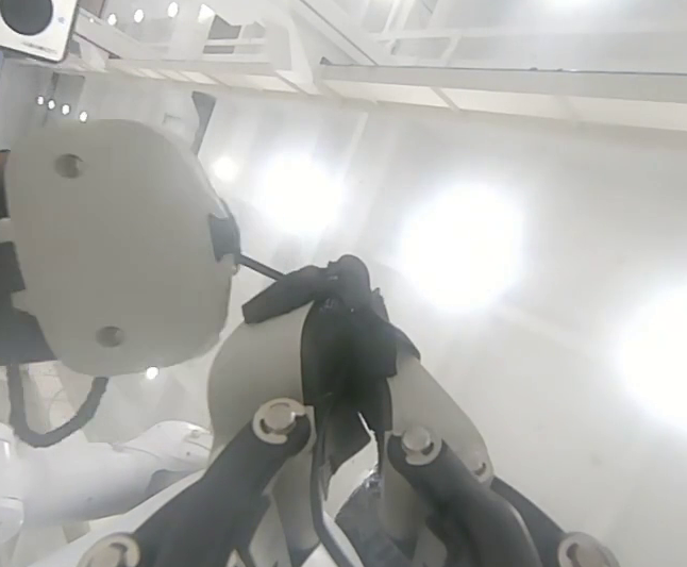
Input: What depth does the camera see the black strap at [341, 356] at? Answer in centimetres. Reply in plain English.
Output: The range from the camera to the black strap at [341, 356] is 13.2 centimetres.
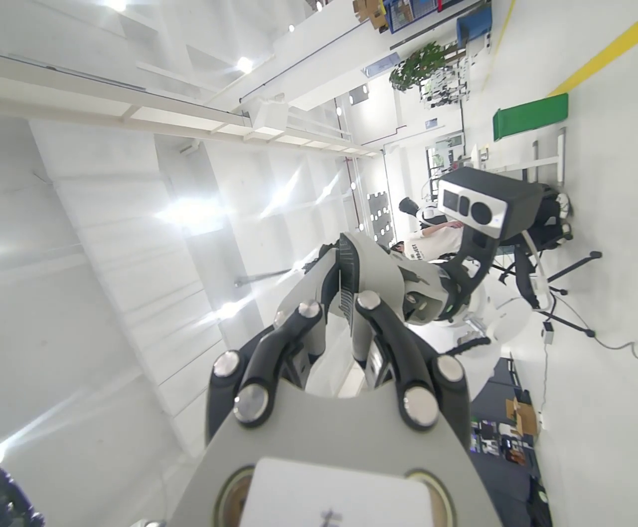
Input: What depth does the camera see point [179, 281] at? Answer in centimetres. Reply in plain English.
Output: The range from the camera to point [179, 281] is 374.5 centimetres.
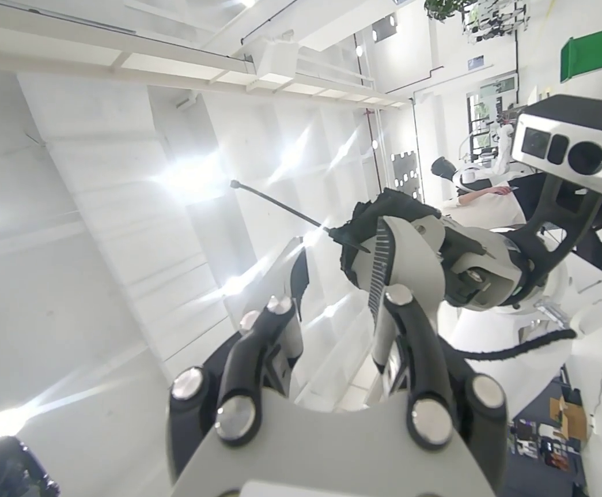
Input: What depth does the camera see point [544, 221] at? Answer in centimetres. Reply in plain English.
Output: The range from the camera to point [544, 221] is 16.6 centimetres.
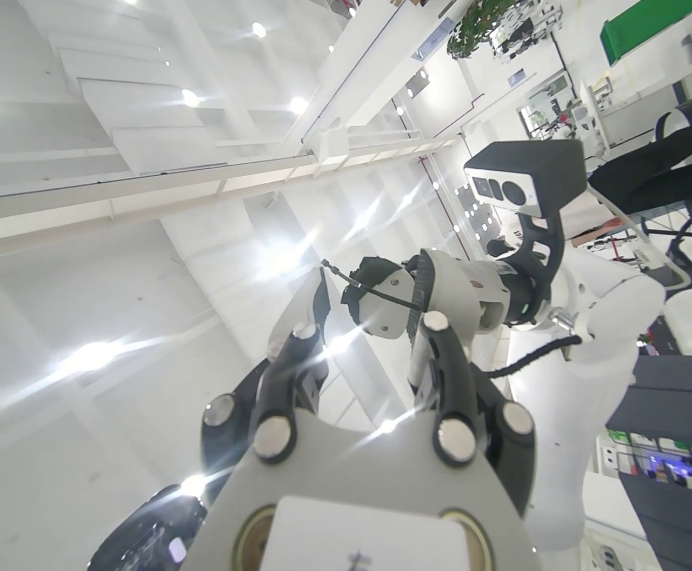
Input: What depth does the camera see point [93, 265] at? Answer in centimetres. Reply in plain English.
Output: The range from the camera to point [93, 265] is 325.4 centimetres.
